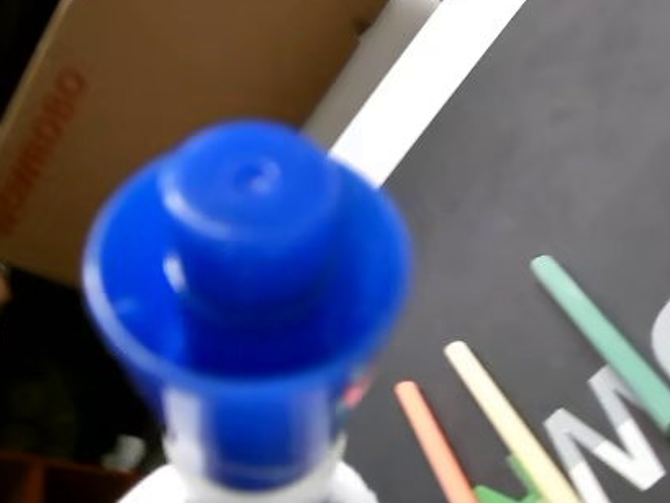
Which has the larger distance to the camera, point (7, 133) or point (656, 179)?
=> point (7, 133)
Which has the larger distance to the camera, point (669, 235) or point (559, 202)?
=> point (559, 202)
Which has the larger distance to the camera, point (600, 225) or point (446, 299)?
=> point (446, 299)
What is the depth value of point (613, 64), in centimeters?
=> 26.5 cm
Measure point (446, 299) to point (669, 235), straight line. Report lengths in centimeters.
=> 10.0 cm
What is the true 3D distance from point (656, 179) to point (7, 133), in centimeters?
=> 44.3 cm
